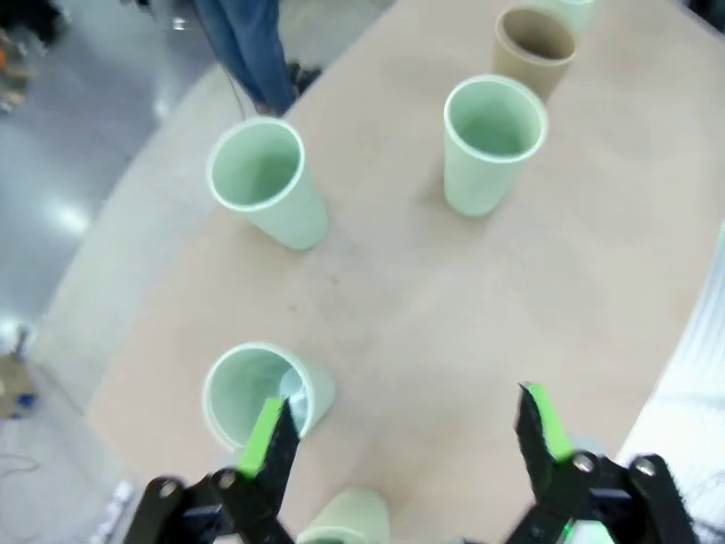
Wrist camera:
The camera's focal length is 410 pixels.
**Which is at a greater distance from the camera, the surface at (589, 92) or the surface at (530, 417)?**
The surface at (589, 92).

